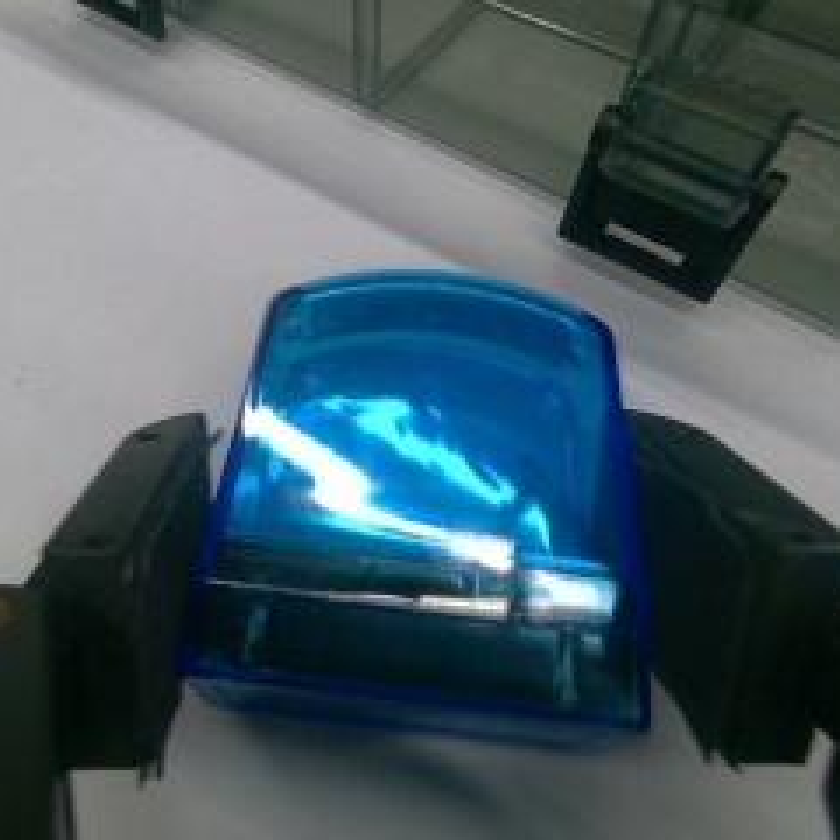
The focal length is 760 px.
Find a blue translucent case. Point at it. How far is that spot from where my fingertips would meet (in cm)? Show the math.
Where the fingertips would meet: pixel (402, 464), depth ≈ 11.2 cm
Blue translucent case: pixel (418, 600), depth ≈ 7.4 cm
Forward = object depth - fingertip depth = 7.4 - 11.2 = -3.8 cm
Right of the fingertips ≈ -0.1 cm
Down from the fingertips ≈ 1.1 cm
Straight-line distance = √(forward² + right² + down²) = √((-3.8)² + (-0.1)² + 1.1²) = 4.0 cm
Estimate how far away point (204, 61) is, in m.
0.16
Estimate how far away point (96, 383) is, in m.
0.12
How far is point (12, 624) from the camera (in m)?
0.06
